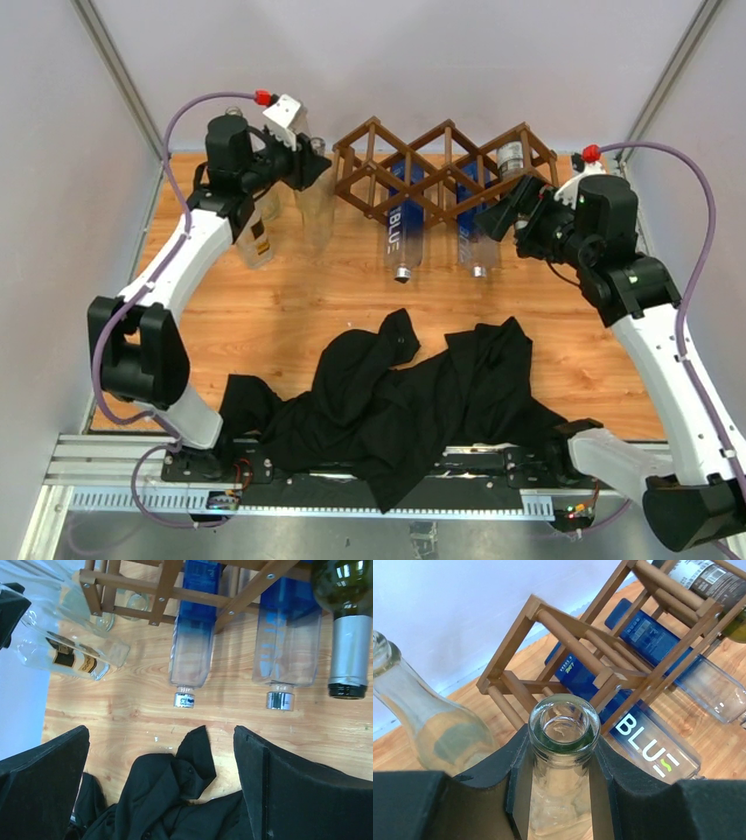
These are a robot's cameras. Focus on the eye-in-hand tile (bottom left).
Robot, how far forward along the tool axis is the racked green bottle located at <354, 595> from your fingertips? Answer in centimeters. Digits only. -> 11.8
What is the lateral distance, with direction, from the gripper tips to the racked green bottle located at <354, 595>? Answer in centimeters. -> right 15.9
